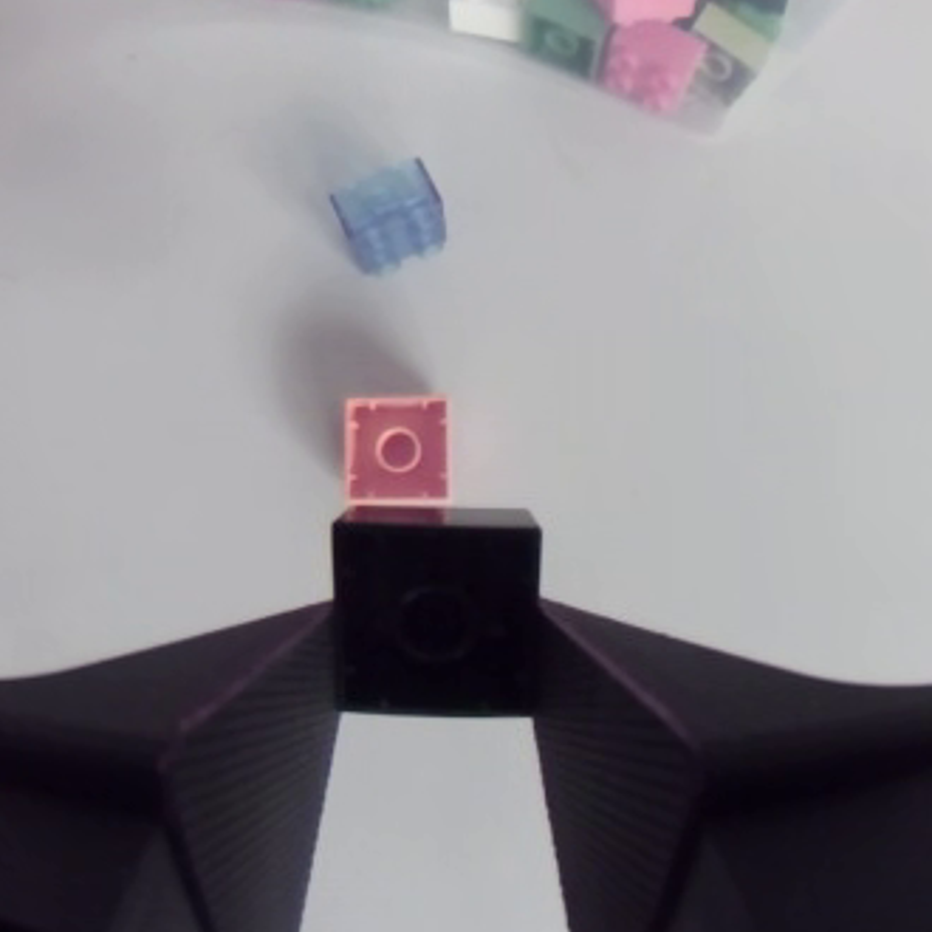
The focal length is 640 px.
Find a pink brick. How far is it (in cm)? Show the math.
Position in the image: (396, 430)
Opposite edges: (345, 450), (447, 450)
Apparent size = 447 − 345 = 102 px
Real size ≈ 3.0 cm
Depth = focal length × real size / apparent size = 640 × 3.0 / 102 = 18.8 cm
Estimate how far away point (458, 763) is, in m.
0.199
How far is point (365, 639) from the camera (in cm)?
9.6
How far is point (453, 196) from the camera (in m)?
0.219
